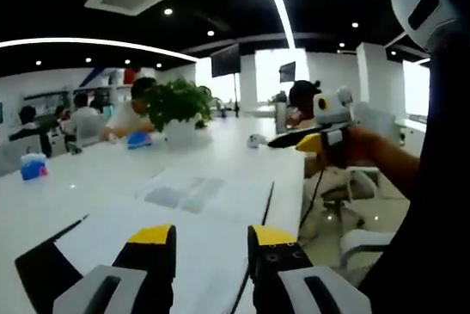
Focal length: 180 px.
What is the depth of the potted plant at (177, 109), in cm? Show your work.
Actual span ≈ 25.5 cm
Edges: (156, 128), (201, 89)
Apparent span = √((201 - 156)² + (128 - 89)²) = 60 px
Depth = focal length × actual span / apparent span = 180 × 25.5 / 60 = 76.5 cm
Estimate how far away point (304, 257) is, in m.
0.068
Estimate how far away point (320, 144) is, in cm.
25.0
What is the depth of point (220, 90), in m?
5.202
